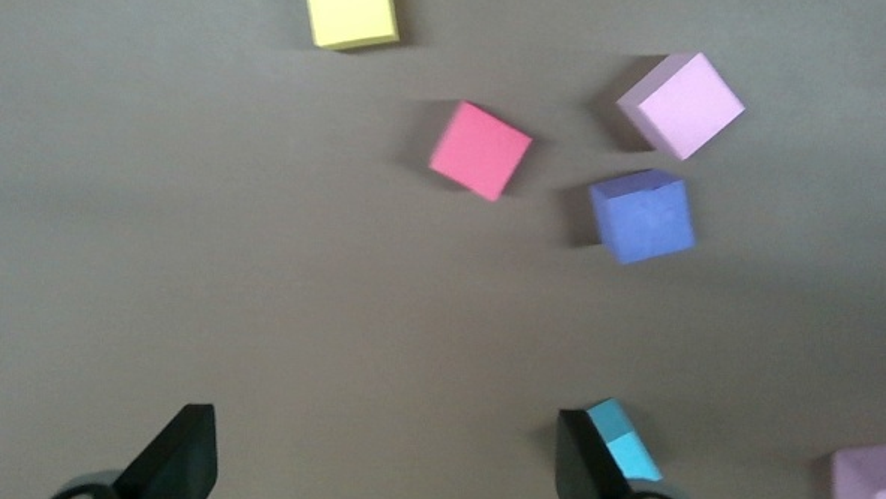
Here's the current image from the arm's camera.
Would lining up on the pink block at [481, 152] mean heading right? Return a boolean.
True
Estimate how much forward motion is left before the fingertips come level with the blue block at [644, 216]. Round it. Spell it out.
Thirteen inches.
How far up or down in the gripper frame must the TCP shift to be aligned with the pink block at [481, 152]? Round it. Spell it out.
Four inches up.
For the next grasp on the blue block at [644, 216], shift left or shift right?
Right.
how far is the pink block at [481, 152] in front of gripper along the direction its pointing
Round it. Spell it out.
Twelve inches.
